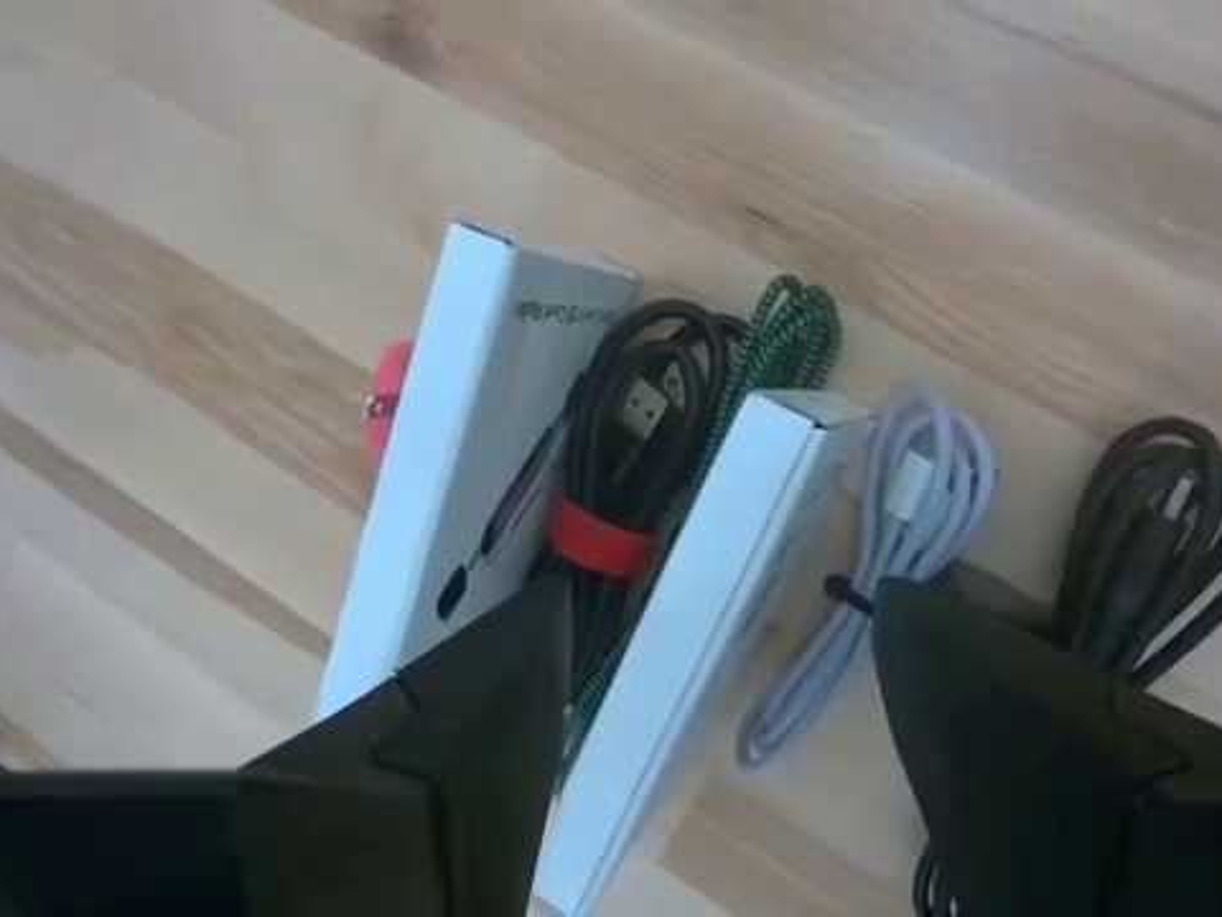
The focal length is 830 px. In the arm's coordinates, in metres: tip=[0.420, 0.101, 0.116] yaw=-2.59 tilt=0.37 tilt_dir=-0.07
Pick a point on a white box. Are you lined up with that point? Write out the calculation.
White box: at (793, 441)
Spot straight below the gripper: (778, 532)
Gap right in the image: about 0.003 m
Gap up in the image: about 0.016 m
Image right, in the arm's axes = (cos(yaw), sin(yaw)) = (cos(-2.59), sin(-2.59)) = (-0.852, -0.524)
Image up, in the arm's axes = (-sin(yaw), cos(yaw)) = (0.524, -0.852)
Move = gap right * image right + gap up * image up = 0.003 * (-0.852, -0.524) + 0.016 * (0.524, -0.852) = (0.006, -0.015) m
New position = tip + move = (0.420, 0.101) + (0.006, -0.015) = (0.426, 0.086) m
Distance to move = sqrt(0.006^2 + (-0.015)^2) = 0.016 m
Lined up (within 0.02 m)? 0.016 < 0.02, so yes
